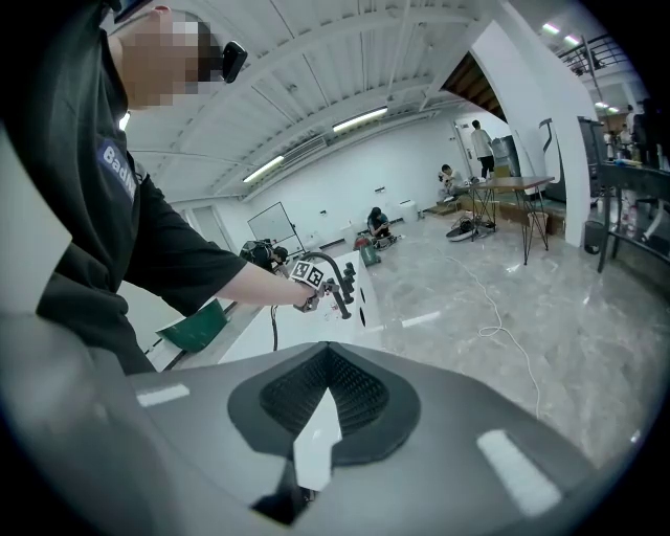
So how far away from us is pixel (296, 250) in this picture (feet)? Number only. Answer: 17.1
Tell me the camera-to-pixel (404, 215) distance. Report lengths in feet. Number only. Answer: 12.9
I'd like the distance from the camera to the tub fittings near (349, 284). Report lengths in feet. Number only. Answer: 2.8
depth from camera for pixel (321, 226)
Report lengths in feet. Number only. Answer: 16.1
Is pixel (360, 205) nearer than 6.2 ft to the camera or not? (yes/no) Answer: No
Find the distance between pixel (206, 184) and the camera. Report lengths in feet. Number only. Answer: 10.0
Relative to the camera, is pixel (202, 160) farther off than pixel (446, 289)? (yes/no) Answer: Yes
